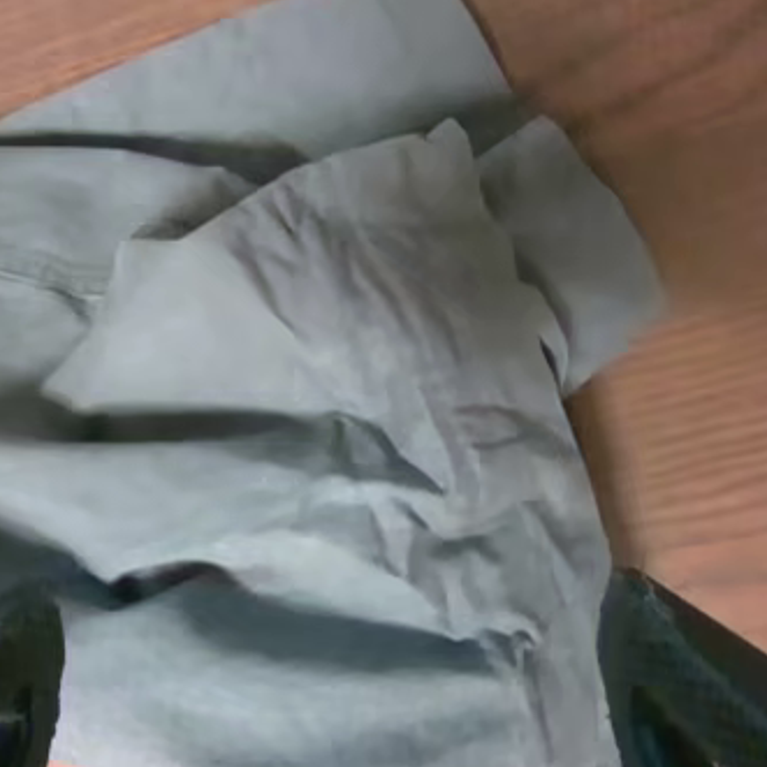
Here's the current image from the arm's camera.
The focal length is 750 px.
the crumpled leg cloth seen at (x=283, y=385) forward offset from the fingertips along the tool axis (centimeters):
16.2
the crumpled leg cloth seen at (x=283, y=385) lateral displacement from the fingertips (centimeters; use signs: + is right):
-1.5
